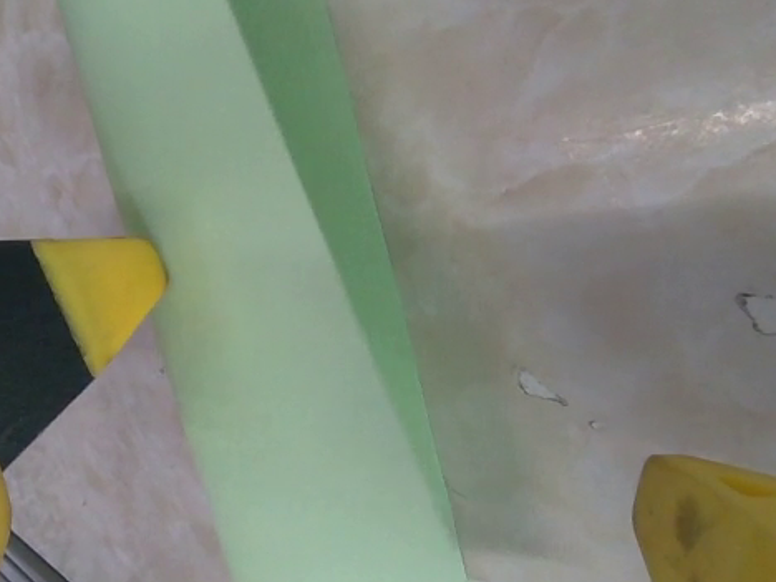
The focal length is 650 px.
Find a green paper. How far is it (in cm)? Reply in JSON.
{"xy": [236, 164], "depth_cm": 16.0}
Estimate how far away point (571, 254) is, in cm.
13.6
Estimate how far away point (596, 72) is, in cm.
12.5
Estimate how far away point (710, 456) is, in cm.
12.5
